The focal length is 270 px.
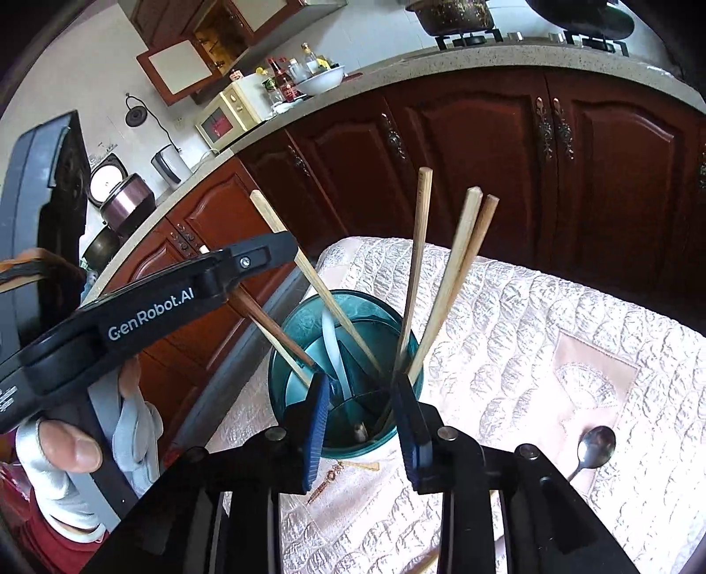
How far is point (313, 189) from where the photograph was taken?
3.200 ft

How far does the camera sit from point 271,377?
209mm

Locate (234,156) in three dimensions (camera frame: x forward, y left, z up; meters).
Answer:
(0.991, 0.548, 0.711)

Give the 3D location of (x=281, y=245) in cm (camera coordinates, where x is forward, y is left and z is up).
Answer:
(13.8, 4.0, 3.6)

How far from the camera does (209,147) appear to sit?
1.28 m

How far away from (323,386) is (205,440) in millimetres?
1332

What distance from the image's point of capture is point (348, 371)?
0.24 m

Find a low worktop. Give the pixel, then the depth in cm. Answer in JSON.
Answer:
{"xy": [529, 335], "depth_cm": 23.7}

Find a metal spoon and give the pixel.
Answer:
[593, 446]

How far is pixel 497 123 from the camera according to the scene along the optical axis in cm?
43.6

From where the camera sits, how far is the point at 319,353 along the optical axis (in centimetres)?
23.6

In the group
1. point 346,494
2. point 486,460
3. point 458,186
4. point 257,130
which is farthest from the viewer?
point 257,130

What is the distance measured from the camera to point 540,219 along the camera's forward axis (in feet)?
1.87

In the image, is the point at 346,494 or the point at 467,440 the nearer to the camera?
the point at 467,440

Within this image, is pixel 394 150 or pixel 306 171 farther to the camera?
pixel 306 171

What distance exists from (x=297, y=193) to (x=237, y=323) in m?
0.68

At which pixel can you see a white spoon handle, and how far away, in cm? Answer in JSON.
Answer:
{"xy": [331, 345], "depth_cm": 22.8}

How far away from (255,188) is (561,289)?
126.6 centimetres

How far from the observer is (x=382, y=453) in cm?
25.4

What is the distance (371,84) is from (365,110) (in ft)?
0.30

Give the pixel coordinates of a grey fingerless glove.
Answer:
(31,448)
